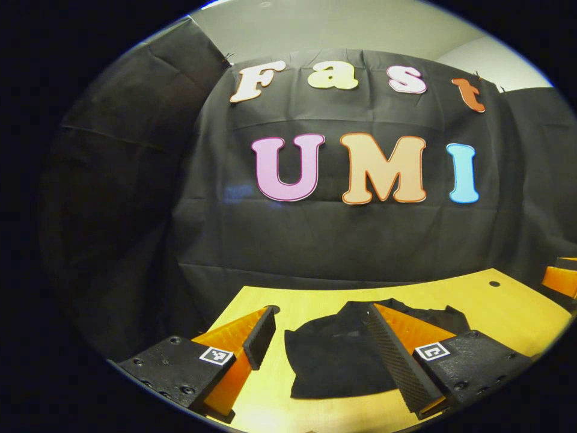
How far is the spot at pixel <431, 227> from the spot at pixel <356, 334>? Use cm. 55 cm
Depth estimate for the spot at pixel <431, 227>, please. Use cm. 59 cm
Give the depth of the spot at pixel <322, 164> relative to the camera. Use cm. 67 cm
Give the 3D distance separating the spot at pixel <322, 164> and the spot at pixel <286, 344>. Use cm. 64 cm
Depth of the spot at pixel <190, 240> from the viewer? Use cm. 84 cm
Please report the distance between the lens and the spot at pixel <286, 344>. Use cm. 32 cm
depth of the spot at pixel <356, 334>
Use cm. 33 cm
